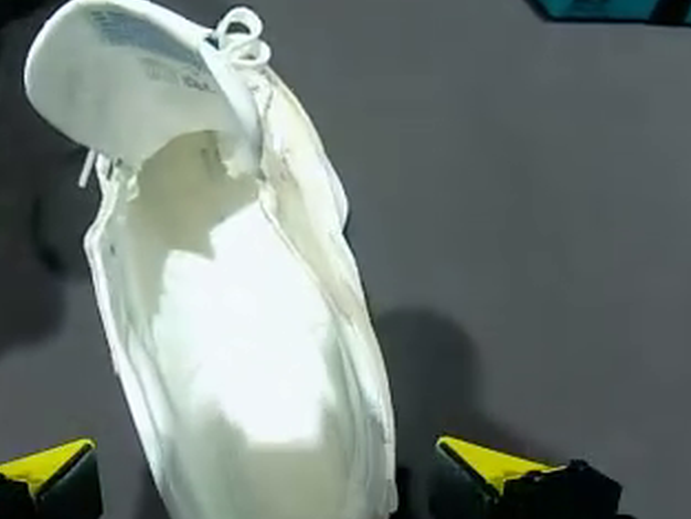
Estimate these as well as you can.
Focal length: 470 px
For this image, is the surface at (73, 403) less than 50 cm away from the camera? yes
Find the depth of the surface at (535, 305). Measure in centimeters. 23.9 cm
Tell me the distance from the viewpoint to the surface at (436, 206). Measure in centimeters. 25.7 cm
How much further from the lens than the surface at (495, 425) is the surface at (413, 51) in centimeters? 8.2 cm
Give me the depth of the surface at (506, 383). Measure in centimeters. 22.4 cm
